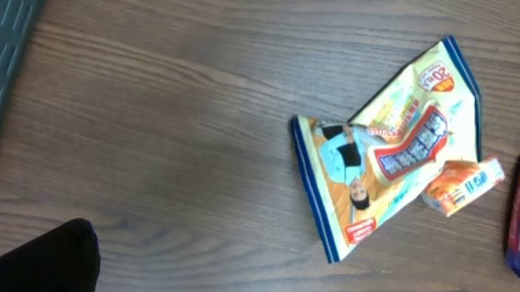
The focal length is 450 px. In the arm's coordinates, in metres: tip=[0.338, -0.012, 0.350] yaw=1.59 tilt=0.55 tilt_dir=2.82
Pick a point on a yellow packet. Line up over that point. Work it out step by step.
Yellow packet: pixel (373, 158)
Where the gripper would land: (254, 141)
Error right in the picture ≈ 0.110 m
Error up in the picture ≈ -0.013 m
Picture right, in the arm's axes = (cos(yaw), sin(yaw)) = (cos(1.59), sin(1.59)) = (-0.019, 1.000)
Picture up, in the arm's axes = (-sin(yaw), cos(yaw)) = (-1.000, -0.019)
Move = error right · picture right + error up · picture up = 0.110 · (-0.019, 1.000) + (-0.013) · (-1.000, -0.019) = (0.011, 0.110) m
Target = tip + move = (0.338, -0.012) + (0.011, 0.110) = (0.349, 0.098) m
Length of the move = √(0.011² + 0.110²) = 0.111 m
Already lined up (within 0.02 m)? 0.111 ≥ 0.02, so no
